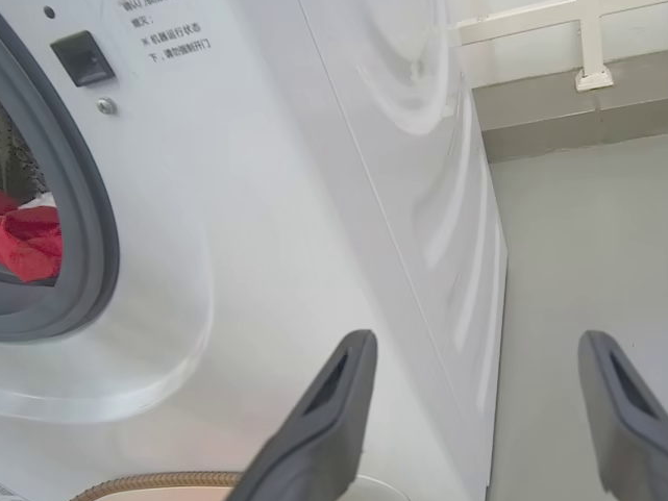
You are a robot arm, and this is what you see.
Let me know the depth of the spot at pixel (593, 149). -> Maybe 1.01 m.
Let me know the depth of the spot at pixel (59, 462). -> Maybe 0.57 m.
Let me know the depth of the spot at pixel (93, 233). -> Maybe 0.36 m.
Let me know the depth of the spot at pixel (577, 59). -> Maybe 1.13 m.
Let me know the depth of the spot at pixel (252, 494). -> Maybe 0.07 m.
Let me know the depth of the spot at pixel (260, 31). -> Maybe 0.24 m.
